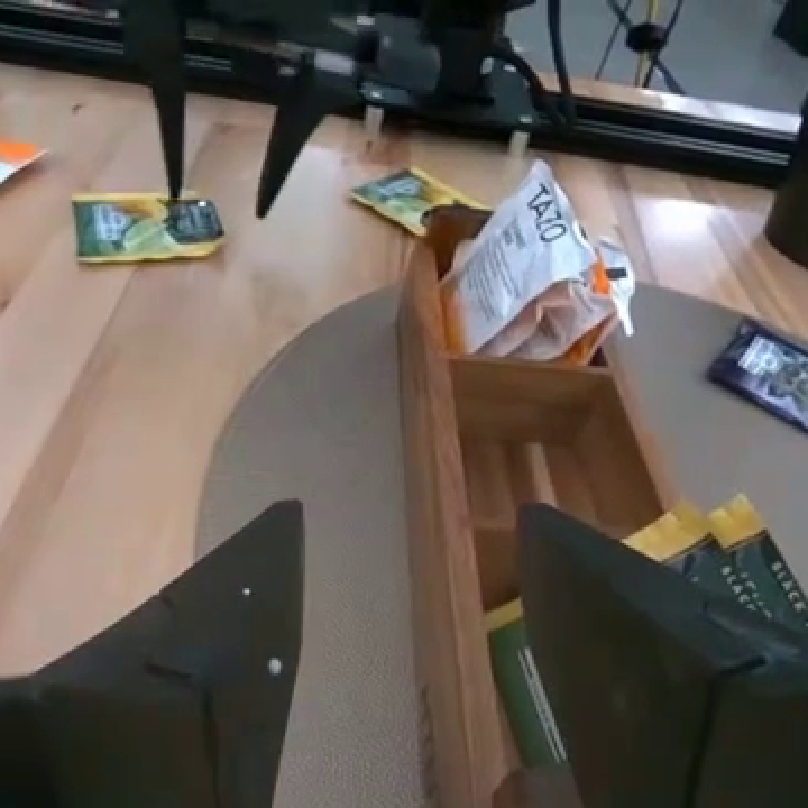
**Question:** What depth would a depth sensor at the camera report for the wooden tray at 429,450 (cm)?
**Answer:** 24.1

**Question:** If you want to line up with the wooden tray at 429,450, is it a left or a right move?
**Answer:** right

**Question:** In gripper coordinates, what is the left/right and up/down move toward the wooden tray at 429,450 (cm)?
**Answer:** right by 1.5, then down by 4.2

